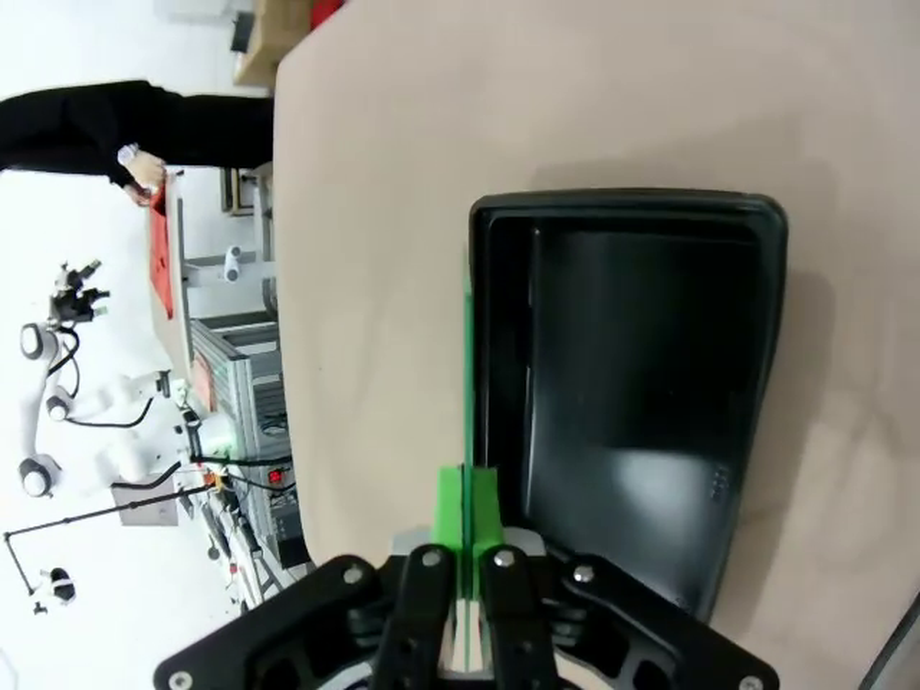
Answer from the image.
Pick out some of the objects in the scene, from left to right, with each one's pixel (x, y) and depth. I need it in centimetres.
red cloth: [160, 273]; 151.1 cm
cardboard box: [279, 25]; 198.5 cm
black plastic tray: [626, 339]; 20.6 cm

